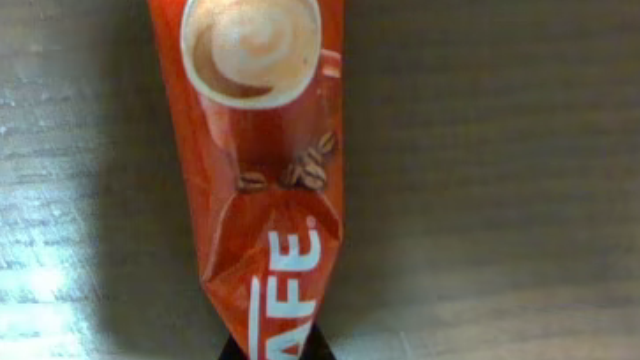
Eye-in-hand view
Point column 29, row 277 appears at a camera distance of 88 millimetres.
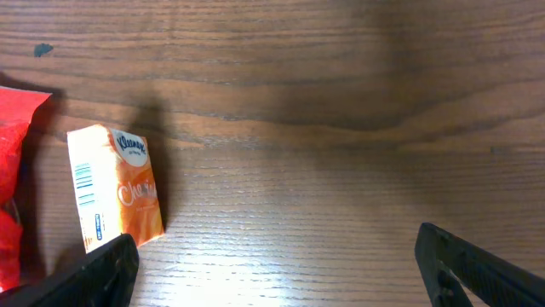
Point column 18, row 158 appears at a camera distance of 195 millimetres.
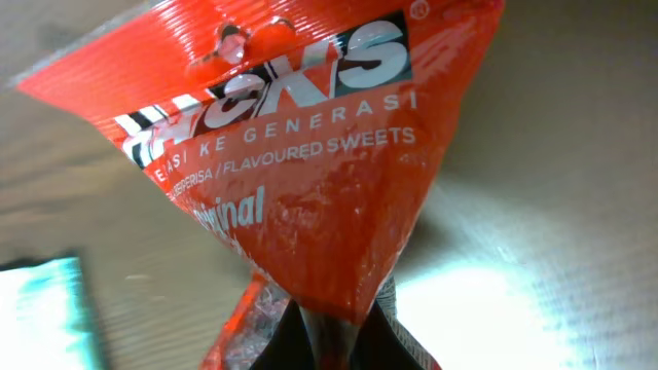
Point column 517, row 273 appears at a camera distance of 130 millimetres.
